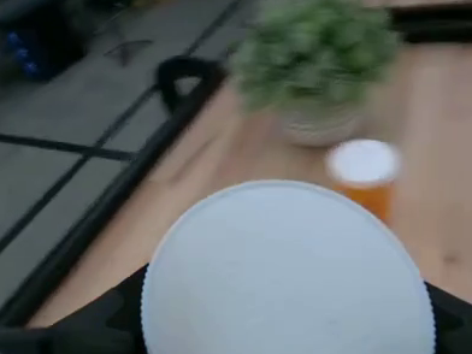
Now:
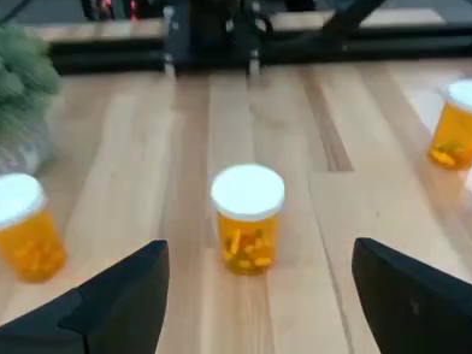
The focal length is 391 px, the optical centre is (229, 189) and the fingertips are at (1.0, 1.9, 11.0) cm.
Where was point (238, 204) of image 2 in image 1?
out of view
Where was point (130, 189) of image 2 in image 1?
[450, 167]
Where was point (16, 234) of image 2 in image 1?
[373, 195]
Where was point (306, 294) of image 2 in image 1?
out of view
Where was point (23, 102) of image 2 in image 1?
[369, 73]
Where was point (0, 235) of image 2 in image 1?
[363, 194]
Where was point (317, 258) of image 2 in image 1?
out of view
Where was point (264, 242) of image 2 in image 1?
out of view
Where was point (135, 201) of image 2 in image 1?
[457, 181]
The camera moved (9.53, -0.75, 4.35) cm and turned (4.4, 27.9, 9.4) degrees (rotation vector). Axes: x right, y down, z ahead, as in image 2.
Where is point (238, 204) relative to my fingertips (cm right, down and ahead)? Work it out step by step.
Same point in image 1: out of view, so can't triangulate
Depth by eye ≈ 23.3 cm
Right of the camera = (x − centre x) × depth / focal length = (238 − 229) × 23.3 / 391 = 0.5 cm
Down from the camera = (y − centre y) × depth / focal length = (204 − 189) × 23.3 / 391 = 0.9 cm
Offset = (right, down, depth) − fingertips = (0.5, 0.9, 23.3) − (1.0, 1.9, 11.0) = (-0.5, -1.0, 12.3) cm
If I closed now, would that point be between the fingertips? no
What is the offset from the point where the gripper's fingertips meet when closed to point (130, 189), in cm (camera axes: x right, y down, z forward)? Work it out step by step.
Same point in image 1: (450, 167)
Lens distortion: small
Corrected for the turn = (450, 167) rotated by (-4.4, -27.9, -9.4) degrees = (237, 182)
Disparity in x = 237 − 130 = 107 px
Pixels from centre = 237 − 229 = 8 px
Depth = (focal length × move right − pixels from centre × move ahead) / disparity = (391 × 9.53 − 8 × 4.35) / 107 = (3726.23 − 34.8) / 107 = 3691.43 / 107 = 34.5 cm
Right of the camera = (x − centre x) × depth / focal length = (130 − 229) × 34.5 / 391 = -8.7 cm
Down from the camera = (y − centre y) × depth / focal length = (189 − 189) × 34.5 / 391 = 0.0 cm
Offset = (right, down, depth) − fingertips = (-8.7, 0.0, 34.5) − (1.0, 1.9, 11.0) = (-9.7, -1.9, 23.5) cm
If I closed now, would that point be between the fingertips? no
